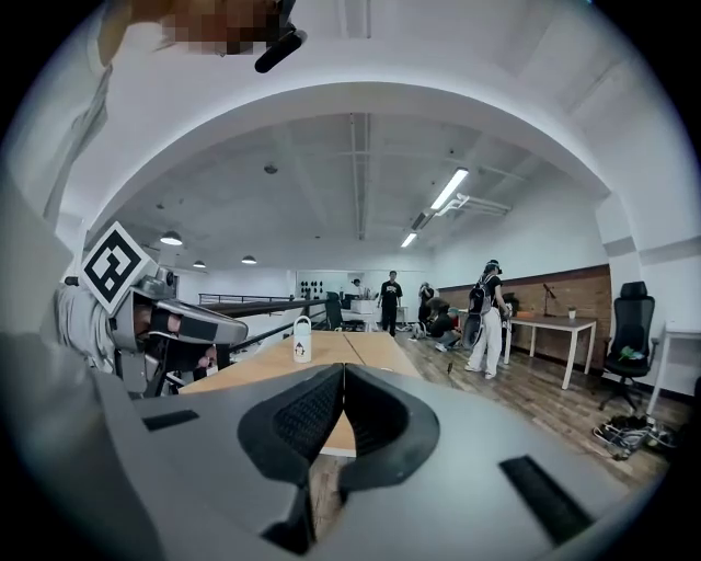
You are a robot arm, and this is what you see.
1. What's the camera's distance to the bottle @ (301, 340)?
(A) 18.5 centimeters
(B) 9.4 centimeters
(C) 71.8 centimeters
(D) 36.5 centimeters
(C)
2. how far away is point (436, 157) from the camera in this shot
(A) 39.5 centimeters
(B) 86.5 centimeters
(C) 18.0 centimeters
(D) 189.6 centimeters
(D)
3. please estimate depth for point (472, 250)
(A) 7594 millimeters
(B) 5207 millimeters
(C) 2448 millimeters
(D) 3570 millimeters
(D)
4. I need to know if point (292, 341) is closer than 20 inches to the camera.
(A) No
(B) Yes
(A)
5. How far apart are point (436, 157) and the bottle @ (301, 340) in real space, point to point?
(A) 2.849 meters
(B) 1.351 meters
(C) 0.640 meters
(A)
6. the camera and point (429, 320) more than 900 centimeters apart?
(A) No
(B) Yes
(A)
